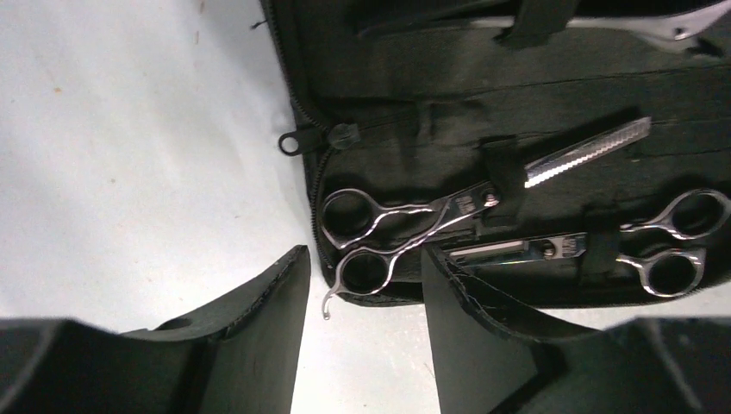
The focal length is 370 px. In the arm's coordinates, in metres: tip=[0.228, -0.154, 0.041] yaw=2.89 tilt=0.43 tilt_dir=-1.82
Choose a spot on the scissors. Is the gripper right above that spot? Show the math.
Scissors: pixel (686, 226)
Going straight down, the gripper lands at: (364, 229)
Gap right in the image ≈ 0.151 m
Gap up in the image ≈ -0.001 m
Image right, in the arm's axes = (cos(yaw), sin(yaw)) = (cos(2.89), sin(2.89)) = (-0.969, 0.249)
Image up, in the arm's axes = (-sin(yaw), cos(yaw)) = (-0.249, -0.969)
Move = gap right × image right + gap up × image up = 0.151 × (-0.969, 0.249) + (-0.001) × (-0.249, -0.969) = (-0.146, 0.039) m
New position = tip + move = (0.228, -0.154) + (-0.146, 0.039) = (0.082, -0.115) m
Distance to move = √((-0.146)² + 0.039²) = 0.151 m
Lined up (within 0.02 m)? 0.151 ≥ 0.02, so no
